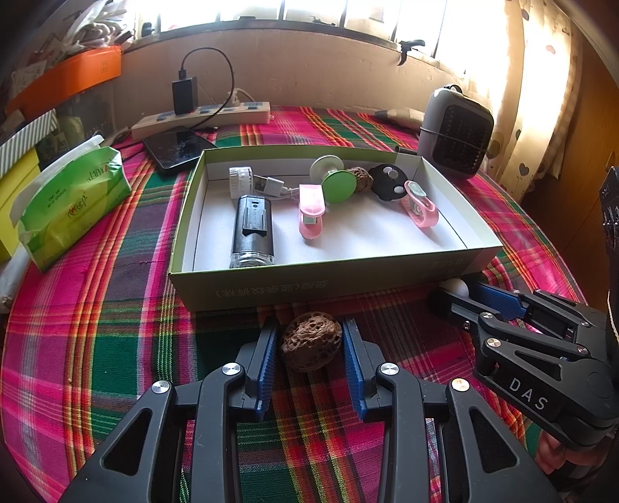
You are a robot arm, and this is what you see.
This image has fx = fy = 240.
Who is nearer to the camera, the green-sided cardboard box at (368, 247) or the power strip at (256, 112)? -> the green-sided cardboard box
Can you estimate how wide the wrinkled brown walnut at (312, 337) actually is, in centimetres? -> 3.0 cm
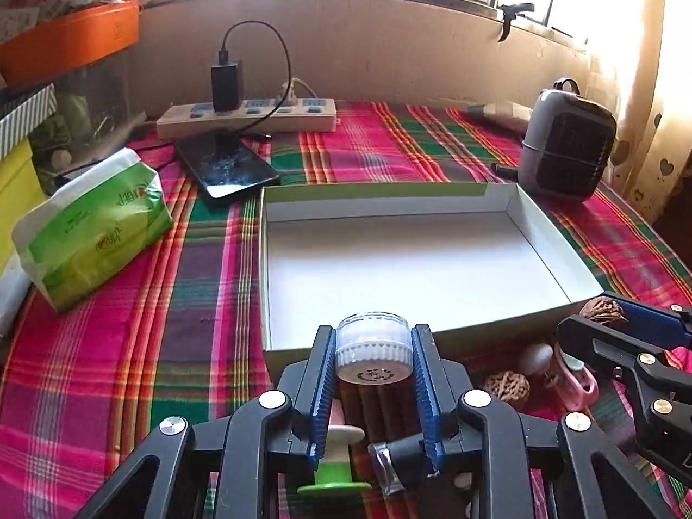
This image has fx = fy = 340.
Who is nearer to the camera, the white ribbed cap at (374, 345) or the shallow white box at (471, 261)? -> the white ribbed cap
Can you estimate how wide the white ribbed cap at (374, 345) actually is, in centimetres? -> 2.5 cm
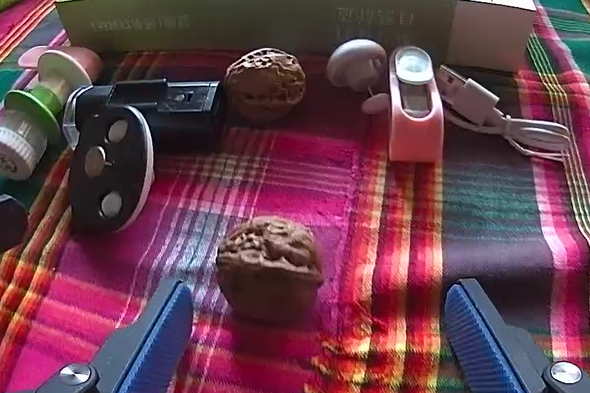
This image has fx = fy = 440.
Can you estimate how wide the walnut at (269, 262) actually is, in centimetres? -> 2.8 cm
